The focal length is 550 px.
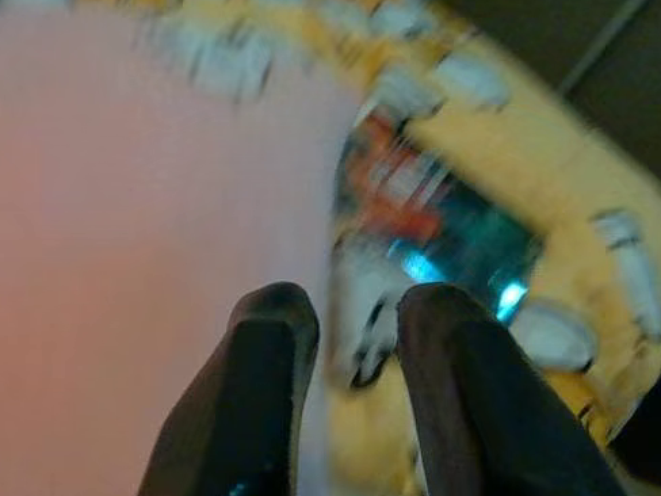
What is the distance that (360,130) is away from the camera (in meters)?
0.483

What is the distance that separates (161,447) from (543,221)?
512 millimetres

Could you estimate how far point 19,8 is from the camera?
0.424 m

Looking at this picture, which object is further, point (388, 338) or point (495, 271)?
point (495, 271)

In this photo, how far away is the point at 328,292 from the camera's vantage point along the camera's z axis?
36.2 cm

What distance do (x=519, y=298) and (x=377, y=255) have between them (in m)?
0.136

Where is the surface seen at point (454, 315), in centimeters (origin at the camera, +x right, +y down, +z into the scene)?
(1.8, 1.0, 8.3)

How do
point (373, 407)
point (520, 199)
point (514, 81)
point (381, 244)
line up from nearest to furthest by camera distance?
point (373, 407)
point (381, 244)
point (520, 199)
point (514, 81)

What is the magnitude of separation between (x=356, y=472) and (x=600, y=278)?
12.72 inches

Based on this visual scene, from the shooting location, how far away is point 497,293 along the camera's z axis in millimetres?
451

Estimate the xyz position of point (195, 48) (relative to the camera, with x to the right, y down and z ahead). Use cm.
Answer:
(-11.2, -16.6, 45.3)

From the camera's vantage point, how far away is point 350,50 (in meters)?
0.577

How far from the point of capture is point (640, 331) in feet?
1.700

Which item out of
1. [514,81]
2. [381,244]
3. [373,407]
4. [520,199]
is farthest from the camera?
[514,81]

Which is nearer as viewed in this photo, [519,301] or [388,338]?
[388,338]

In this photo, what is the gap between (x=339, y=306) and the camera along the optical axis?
0.352m

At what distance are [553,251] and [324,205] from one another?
229 mm

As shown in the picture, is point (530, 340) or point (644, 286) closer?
point (530, 340)

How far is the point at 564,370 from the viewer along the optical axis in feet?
1.448

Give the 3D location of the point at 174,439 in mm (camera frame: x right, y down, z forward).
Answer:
(-18, 23, 64)

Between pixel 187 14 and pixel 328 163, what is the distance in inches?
7.68

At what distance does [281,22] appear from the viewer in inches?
21.85

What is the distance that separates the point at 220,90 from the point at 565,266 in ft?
1.105
